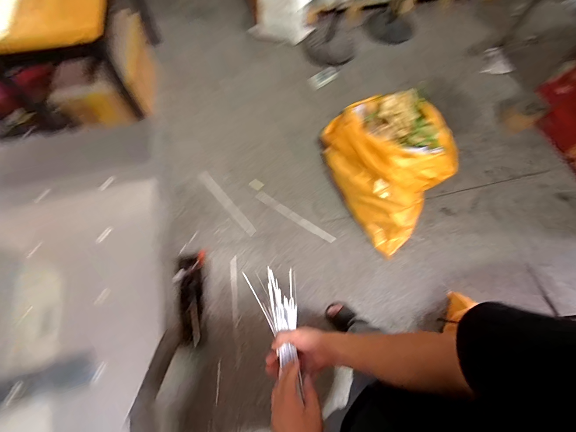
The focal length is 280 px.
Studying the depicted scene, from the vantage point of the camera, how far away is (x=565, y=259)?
142.1cm

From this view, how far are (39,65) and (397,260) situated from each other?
2.030 m

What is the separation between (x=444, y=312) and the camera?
1281 mm

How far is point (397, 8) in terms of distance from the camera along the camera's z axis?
7.012ft

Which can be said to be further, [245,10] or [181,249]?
[245,10]

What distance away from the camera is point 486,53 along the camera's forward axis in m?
1.833

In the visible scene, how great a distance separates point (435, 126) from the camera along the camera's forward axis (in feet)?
4.979

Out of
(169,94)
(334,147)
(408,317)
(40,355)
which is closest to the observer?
(40,355)

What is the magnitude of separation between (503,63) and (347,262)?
6.016ft

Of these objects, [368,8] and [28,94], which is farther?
[368,8]

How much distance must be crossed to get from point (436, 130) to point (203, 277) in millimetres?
1443

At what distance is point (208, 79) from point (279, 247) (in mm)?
1400

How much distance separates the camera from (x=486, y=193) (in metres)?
1.579

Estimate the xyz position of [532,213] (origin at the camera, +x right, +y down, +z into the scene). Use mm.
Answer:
(1344, -13, 1527)

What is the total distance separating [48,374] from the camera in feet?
2.286

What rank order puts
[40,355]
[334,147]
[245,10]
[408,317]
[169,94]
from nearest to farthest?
[40,355] < [408,317] < [334,147] < [169,94] < [245,10]

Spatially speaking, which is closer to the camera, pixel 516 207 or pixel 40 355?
pixel 40 355

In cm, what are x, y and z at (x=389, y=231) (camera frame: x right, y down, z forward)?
(53.9, 8.5, 147.4)

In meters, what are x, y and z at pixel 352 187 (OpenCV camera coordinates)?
(0.344, -0.154, 1.494)

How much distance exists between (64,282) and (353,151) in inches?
55.85

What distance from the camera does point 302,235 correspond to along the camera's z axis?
4.813 feet

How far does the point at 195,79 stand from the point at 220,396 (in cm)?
201.7

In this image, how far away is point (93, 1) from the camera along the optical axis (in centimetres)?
113.0
